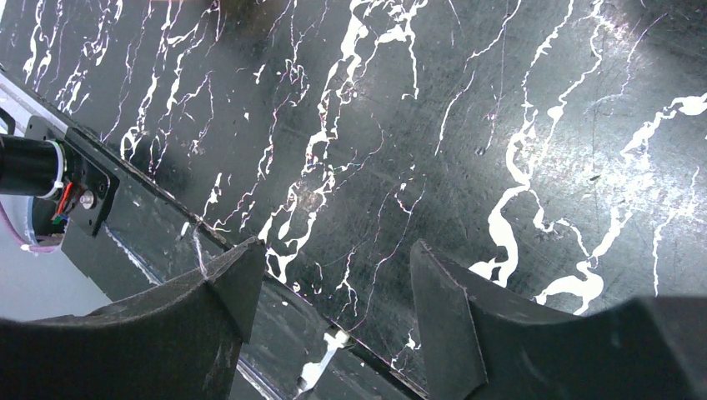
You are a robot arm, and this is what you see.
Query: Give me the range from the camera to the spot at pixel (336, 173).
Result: ~9.9 inches
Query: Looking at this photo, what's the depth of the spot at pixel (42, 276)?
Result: ~16.6 inches
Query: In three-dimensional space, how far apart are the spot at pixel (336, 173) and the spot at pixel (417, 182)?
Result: ~2.3 inches
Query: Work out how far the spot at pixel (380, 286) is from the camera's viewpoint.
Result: ~9.1 inches
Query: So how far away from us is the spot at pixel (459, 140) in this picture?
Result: ~8.4 inches
